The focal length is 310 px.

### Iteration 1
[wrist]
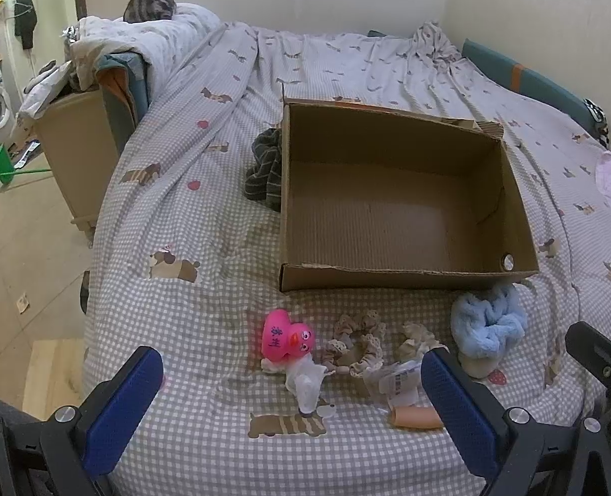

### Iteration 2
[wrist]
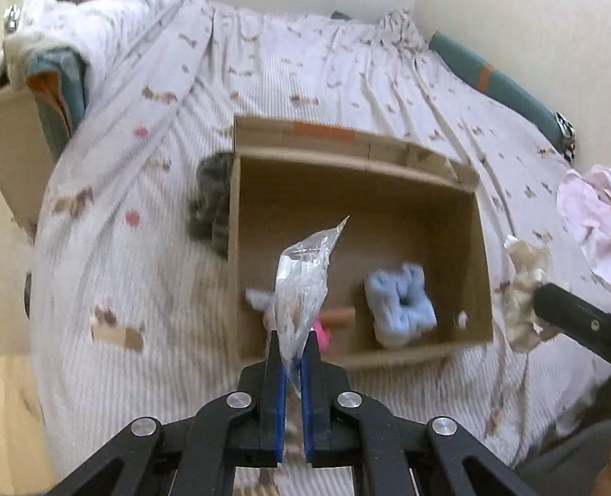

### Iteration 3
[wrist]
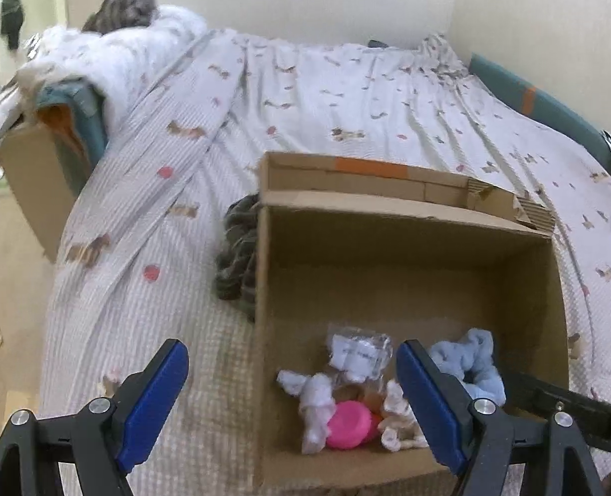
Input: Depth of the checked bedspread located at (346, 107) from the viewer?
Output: 71.6 centimeters
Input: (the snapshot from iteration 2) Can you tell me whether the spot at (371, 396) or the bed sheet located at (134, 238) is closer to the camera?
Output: the spot at (371, 396)
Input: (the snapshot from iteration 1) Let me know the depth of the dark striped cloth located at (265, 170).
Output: 41.0 centimeters
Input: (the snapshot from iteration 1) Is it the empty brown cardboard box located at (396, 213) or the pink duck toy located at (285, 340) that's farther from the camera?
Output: the empty brown cardboard box
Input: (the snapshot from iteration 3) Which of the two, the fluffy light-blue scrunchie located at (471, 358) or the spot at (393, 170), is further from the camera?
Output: the spot at (393, 170)
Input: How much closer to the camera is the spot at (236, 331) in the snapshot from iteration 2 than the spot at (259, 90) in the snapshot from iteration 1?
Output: 53.2 centimeters
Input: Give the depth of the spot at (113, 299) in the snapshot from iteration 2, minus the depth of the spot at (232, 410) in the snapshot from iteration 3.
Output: 5.2 centimeters
